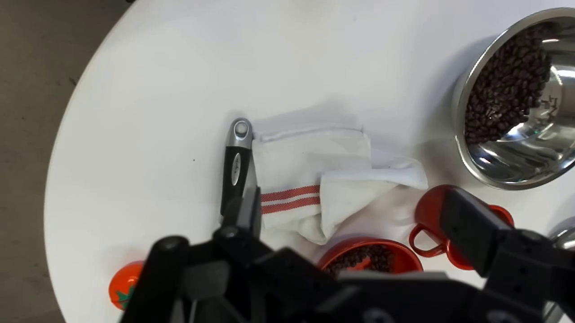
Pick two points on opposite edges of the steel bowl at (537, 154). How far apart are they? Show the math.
Actual size: about 17.7 cm
Edges: (513, 24), (513, 190)
Size in pixels = 190 - 24 = 166 px
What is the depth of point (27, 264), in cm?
131.7
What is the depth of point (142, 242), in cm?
42.5
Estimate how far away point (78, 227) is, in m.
0.406
